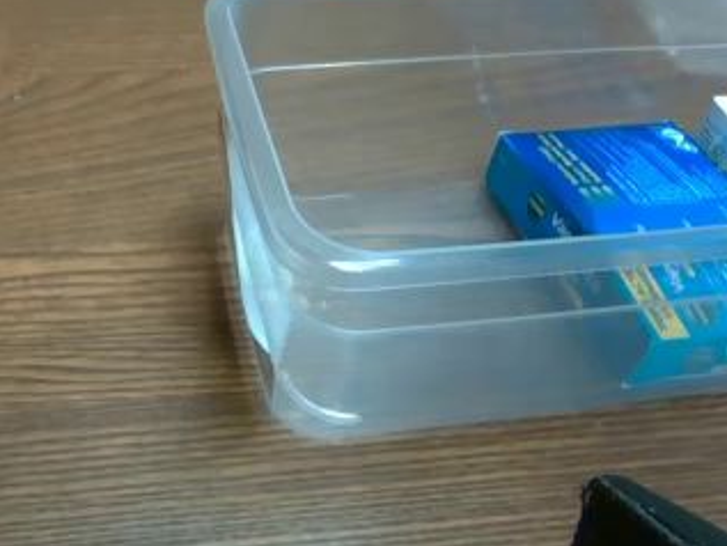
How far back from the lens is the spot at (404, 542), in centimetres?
23.3 cm

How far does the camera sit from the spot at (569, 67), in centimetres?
31.1 cm

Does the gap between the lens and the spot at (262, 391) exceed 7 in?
yes

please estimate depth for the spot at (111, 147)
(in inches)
12.7 in

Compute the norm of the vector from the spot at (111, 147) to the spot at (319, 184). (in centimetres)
9.6 cm

